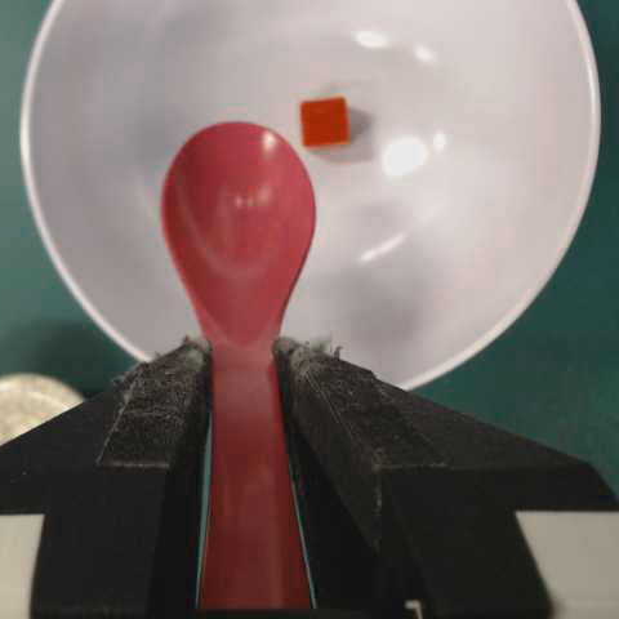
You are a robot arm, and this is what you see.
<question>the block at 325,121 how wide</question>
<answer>1.5 centimetres</answer>
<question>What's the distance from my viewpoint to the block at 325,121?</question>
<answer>26.5 centimetres</answer>
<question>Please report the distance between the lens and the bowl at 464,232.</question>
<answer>24.7 centimetres</answer>
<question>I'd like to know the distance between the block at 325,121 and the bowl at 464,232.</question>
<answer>5.6 centimetres</answer>
